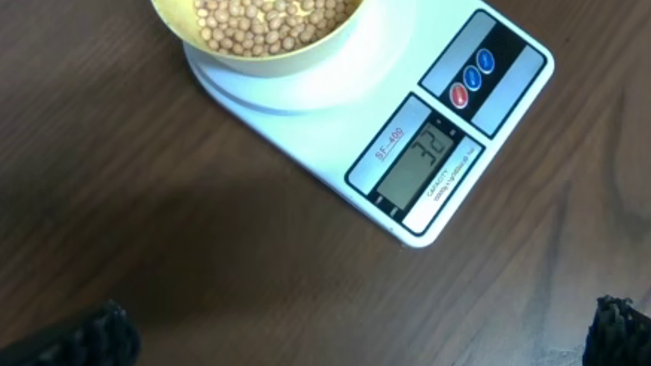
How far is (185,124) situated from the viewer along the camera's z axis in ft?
1.019

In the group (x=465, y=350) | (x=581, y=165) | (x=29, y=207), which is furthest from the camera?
(x=29, y=207)

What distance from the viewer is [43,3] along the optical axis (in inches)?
13.49

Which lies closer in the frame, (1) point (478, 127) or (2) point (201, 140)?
(1) point (478, 127)

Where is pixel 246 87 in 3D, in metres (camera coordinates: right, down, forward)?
(-0.044, -0.054, 0.274)

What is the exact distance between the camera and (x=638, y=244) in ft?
0.885

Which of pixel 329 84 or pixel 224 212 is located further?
pixel 224 212

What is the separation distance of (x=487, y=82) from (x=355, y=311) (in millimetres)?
156

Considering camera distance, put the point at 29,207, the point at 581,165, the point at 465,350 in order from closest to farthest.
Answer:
the point at 465,350
the point at 581,165
the point at 29,207

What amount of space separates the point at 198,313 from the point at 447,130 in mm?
176

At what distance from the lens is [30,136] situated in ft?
1.041

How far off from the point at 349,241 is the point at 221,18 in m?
0.146

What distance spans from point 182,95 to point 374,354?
0.647 feet

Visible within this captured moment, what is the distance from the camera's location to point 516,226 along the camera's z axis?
0.278 m

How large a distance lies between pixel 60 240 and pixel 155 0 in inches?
6.09

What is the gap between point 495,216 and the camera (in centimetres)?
28.1

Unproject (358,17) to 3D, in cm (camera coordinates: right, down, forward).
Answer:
(1.6, -8.2, 23.4)

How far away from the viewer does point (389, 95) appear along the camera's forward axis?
28.1cm

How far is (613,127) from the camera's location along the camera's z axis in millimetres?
289

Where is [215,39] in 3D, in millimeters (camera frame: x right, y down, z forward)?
(-61, -80, 270)

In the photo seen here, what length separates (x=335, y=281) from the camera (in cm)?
27.8

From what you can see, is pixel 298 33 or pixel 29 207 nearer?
pixel 298 33

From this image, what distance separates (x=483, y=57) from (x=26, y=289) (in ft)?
0.987
